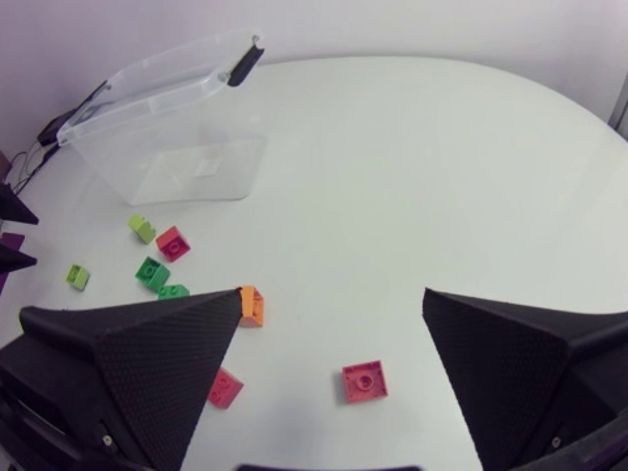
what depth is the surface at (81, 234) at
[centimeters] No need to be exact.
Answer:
42 centimeters
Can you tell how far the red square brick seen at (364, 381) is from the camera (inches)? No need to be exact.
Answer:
9 inches
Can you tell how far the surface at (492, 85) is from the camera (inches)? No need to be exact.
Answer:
18 inches
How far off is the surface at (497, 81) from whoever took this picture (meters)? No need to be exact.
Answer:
0.47 meters
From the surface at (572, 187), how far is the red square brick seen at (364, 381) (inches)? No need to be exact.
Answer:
15 inches
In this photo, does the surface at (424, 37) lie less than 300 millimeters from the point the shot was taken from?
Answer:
no
